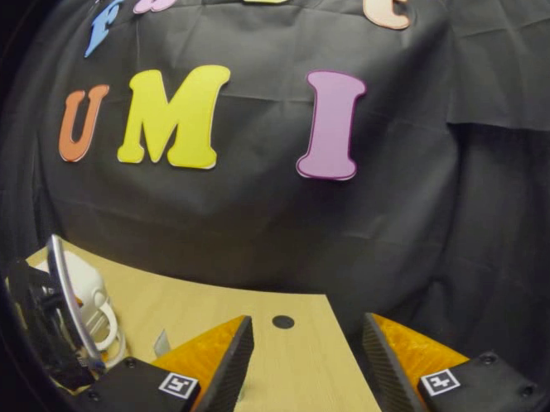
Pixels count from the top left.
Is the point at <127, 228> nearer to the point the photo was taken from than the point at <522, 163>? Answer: nope
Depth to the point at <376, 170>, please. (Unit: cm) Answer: ~72.8 centimetres
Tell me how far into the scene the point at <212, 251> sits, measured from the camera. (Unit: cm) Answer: ~77.7 centimetres
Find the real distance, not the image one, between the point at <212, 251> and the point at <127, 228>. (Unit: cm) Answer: ~29.4 centimetres
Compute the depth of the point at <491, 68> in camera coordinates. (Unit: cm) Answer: ~54.4 centimetres
